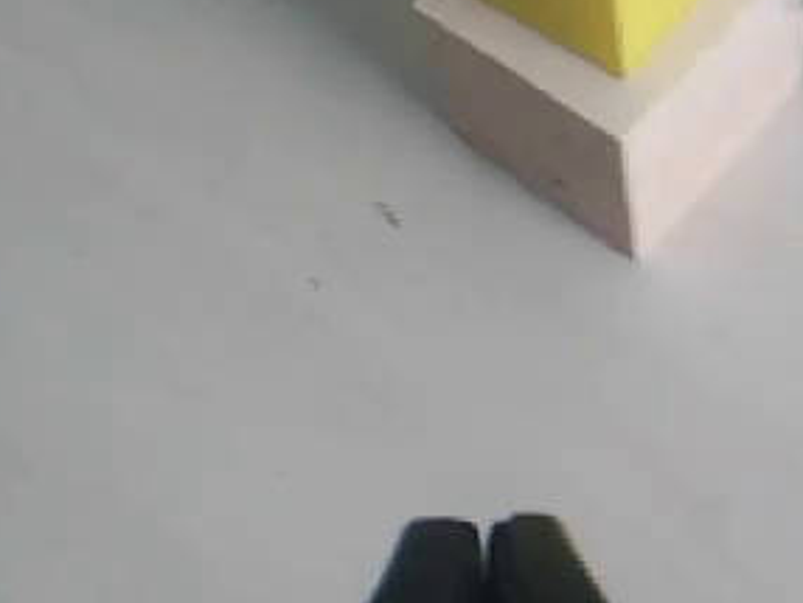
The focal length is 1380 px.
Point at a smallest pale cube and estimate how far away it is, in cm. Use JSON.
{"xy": [624, 152], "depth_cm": 36.9}
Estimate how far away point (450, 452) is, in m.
0.41
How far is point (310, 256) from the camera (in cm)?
45.3
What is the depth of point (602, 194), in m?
0.40
